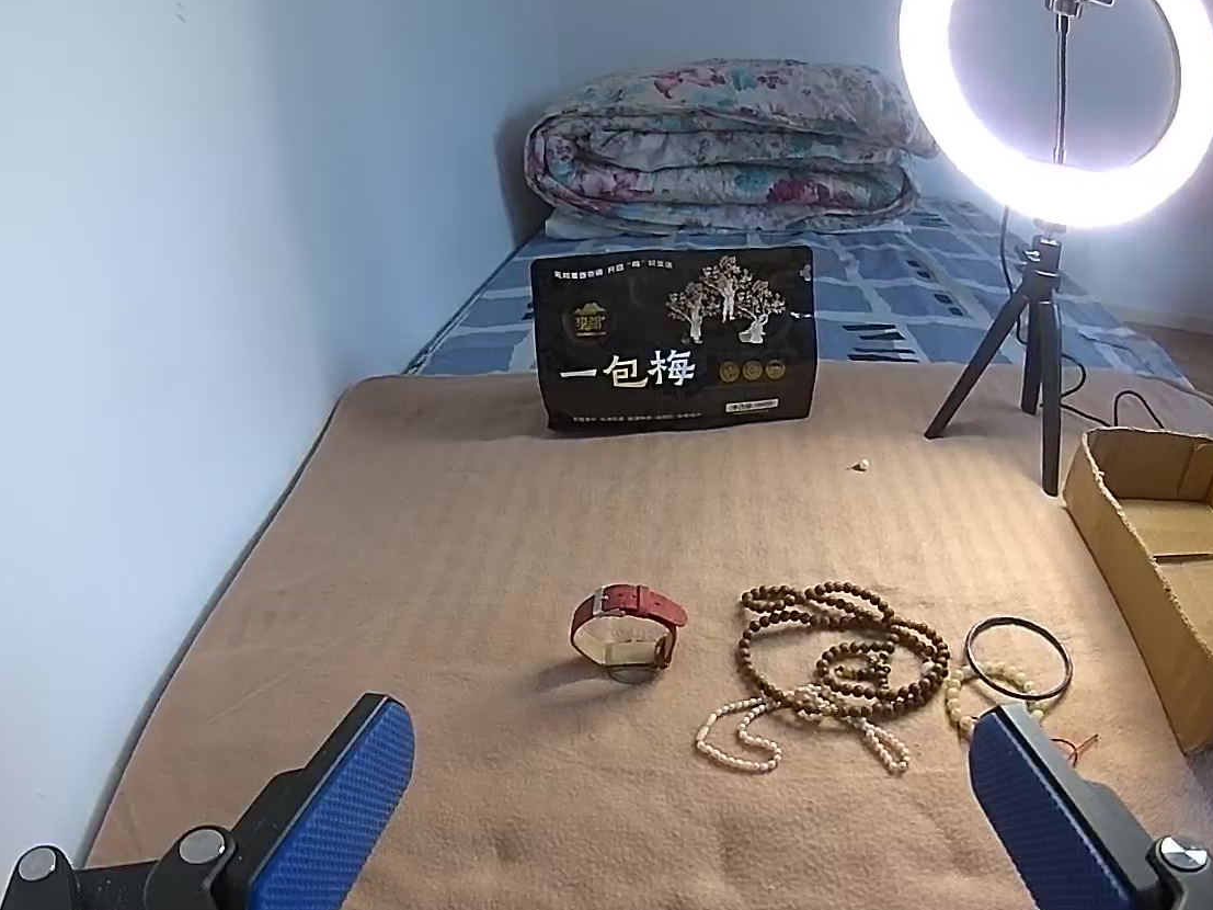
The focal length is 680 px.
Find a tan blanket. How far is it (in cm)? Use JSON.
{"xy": [484, 897], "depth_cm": 26.6}
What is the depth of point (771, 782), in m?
0.312
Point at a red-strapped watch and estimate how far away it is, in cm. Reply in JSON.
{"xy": [629, 630], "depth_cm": 34.8}
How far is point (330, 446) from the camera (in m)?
0.572
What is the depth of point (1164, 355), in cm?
72.7
